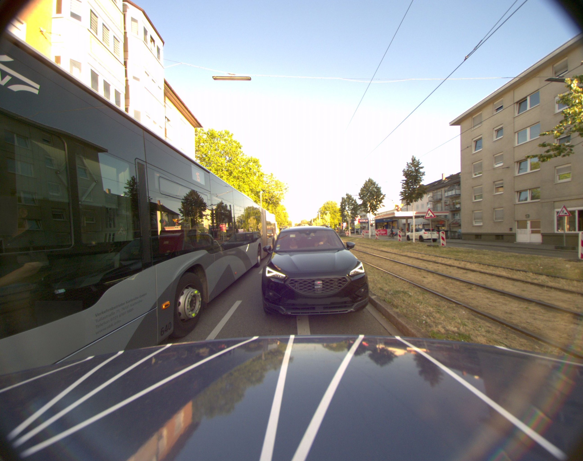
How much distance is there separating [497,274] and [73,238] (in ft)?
34.0

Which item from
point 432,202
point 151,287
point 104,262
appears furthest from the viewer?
point 432,202

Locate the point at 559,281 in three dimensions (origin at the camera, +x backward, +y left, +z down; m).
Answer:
(-5.86, -7.62, 1.40)

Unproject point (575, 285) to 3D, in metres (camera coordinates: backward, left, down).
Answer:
(-5.45, -7.53, 1.41)

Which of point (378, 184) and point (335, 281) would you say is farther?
point (378, 184)

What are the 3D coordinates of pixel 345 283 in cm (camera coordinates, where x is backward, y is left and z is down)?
(-308, -80, 77)

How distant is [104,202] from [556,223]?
87.8ft

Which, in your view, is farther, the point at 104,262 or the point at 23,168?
the point at 104,262

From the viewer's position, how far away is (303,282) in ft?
10.0

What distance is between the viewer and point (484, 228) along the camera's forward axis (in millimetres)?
21927

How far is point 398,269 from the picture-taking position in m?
8.05

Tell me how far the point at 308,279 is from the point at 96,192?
2.62 meters

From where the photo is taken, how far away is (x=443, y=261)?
9.85 meters

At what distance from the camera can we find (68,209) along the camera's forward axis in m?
1.59

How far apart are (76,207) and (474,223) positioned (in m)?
31.0

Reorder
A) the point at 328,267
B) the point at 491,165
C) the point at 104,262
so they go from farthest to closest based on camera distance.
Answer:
the point at 491,165 > the point at 328,267 > the point at 104,262

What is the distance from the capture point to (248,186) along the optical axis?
33.2 metres

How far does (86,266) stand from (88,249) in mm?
157

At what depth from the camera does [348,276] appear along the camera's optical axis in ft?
10.6

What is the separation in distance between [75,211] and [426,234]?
1083 inches

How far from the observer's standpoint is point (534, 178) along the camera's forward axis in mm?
17414

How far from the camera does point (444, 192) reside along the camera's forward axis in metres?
48.3

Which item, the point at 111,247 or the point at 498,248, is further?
the point at 498,248
